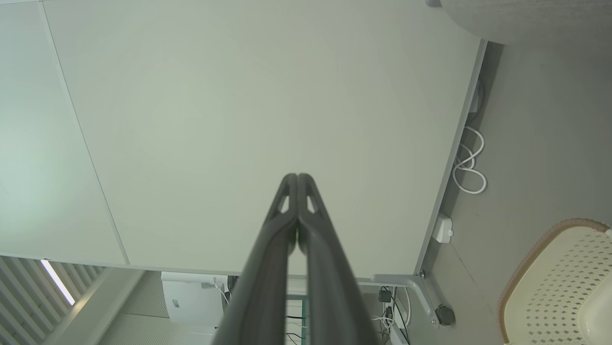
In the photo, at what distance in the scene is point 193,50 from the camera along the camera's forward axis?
2.073ft

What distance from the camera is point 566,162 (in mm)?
487

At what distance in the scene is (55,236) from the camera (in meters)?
0.946

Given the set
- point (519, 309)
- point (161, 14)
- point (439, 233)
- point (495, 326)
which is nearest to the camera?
point (519, 309)

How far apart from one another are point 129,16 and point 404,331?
1675 millimetres

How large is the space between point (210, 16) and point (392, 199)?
0.761 m

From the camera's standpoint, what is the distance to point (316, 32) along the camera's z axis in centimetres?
61.7

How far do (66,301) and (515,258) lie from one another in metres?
3.431

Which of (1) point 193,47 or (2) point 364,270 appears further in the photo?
(2) point 364,270

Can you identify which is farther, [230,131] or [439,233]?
[439,233]

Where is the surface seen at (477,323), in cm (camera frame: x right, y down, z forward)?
(52.2, 46.1, 74.5)

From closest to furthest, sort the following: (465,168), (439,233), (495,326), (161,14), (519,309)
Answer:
(519,309)
(161,14)
(495,326)
(465,168)
(439,233)

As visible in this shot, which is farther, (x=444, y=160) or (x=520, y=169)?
(x=444, y=160)

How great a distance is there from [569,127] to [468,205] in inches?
15.03

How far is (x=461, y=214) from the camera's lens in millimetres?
840

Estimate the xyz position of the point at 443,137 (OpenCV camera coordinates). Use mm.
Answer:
(413, -104, 746)

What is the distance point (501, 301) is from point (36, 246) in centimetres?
160.6

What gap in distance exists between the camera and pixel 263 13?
59.7 centimetres

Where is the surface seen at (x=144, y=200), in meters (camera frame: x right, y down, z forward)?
(-0.576, 0.101, 0.856)

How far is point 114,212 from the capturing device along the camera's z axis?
88.2 cm

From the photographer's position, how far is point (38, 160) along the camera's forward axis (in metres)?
0.788

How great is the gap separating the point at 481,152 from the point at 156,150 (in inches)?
39.68

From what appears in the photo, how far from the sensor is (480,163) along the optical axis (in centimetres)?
75.0
